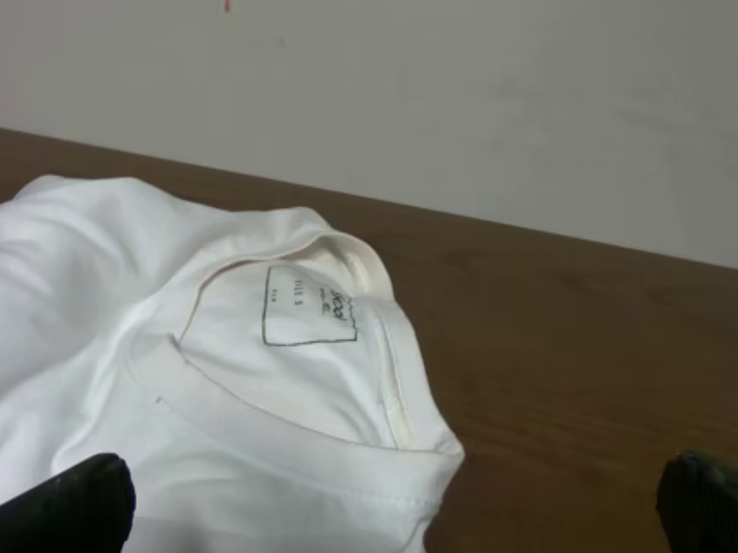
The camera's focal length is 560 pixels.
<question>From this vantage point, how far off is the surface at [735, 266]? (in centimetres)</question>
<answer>62.7</answer>
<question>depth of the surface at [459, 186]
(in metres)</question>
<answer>0.613</answer>
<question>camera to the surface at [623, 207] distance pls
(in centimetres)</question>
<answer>60.6</answer>
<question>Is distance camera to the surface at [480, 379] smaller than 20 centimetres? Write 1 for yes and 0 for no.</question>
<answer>0</answer>
